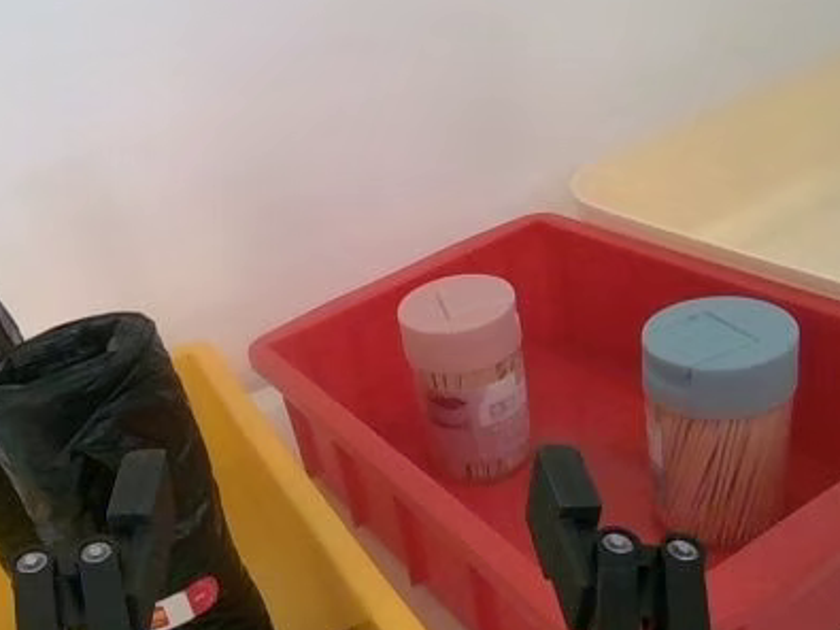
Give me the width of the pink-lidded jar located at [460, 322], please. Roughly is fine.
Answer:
roughly 47 mm
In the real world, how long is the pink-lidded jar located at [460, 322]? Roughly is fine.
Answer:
Looks like 93 mm.
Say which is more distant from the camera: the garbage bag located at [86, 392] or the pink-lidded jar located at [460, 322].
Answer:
The pink-lidded jar, I'd say.
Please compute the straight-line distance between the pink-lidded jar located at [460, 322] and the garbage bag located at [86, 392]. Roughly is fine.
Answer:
I get 194 mm.
